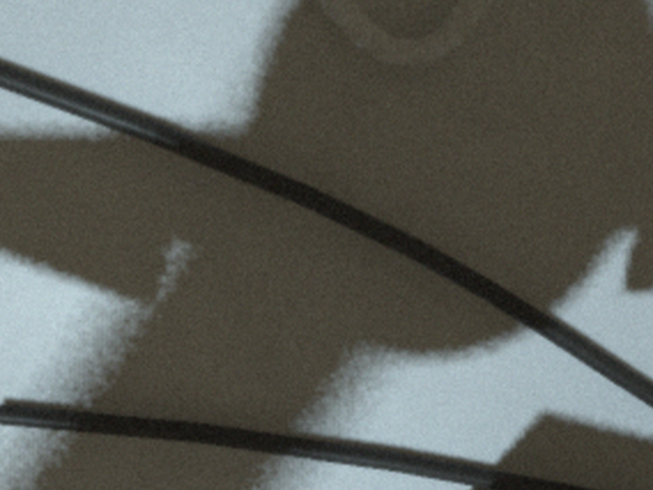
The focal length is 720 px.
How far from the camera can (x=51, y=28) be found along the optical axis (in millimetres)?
139

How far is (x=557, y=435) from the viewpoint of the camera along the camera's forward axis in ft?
0.537

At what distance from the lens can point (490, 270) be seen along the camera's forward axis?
154 mm

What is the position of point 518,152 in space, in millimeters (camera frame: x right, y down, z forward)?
(39, -18, 150)

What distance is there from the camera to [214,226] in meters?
0.149

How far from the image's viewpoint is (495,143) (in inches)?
5.87

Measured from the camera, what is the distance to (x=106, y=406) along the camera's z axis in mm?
155

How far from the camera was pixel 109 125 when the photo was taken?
0.139 metres

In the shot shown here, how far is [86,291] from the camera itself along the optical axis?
0.149 metres

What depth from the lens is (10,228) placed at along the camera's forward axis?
146 mm
